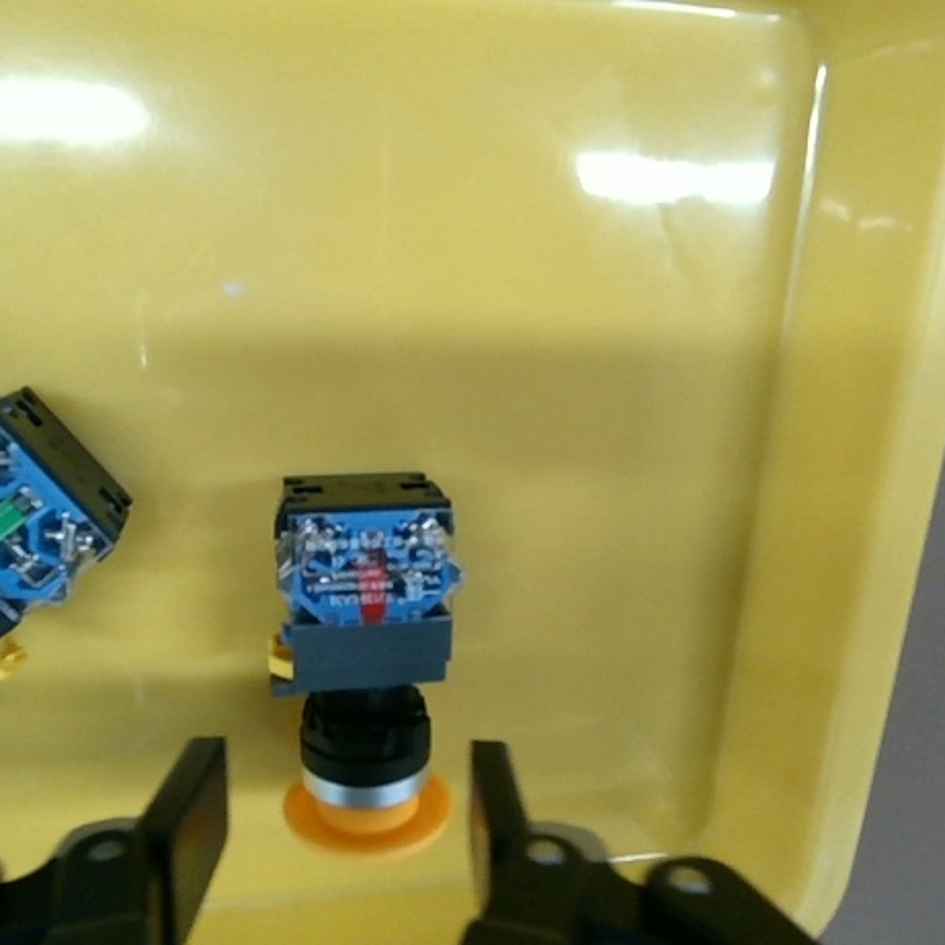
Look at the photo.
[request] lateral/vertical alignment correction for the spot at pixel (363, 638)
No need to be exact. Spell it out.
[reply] right by zero centimetres, up by three centimetres
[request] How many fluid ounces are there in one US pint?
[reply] There are 16 US fluid ounces in one US pint.
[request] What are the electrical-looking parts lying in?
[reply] A shiny yellow plastic tray
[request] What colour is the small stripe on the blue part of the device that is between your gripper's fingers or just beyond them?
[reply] Red
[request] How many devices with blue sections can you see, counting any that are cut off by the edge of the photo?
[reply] Two
